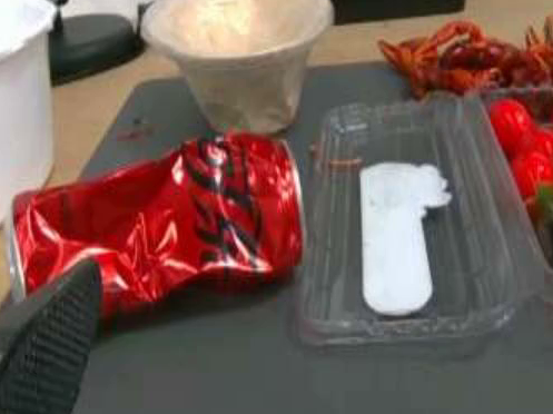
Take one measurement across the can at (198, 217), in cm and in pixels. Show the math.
Real span ≈ 13.4 cm
Edges: (11, 260), (299, 194)
Span in the image = sqrt((299 - 11)^2 + (260 - 194)^2) = 295 px
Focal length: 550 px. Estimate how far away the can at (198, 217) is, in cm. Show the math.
Distance = focal length * real span / span in the image = 550 * 13.4 / 295 = 25.0 cm
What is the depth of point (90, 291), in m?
0.116
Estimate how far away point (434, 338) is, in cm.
23.1
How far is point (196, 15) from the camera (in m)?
0.507
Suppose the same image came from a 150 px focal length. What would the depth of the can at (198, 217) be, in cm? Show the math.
Distance = focal length * real span / span in the image = 150 * 13.4 / 295 = 6.8 cm
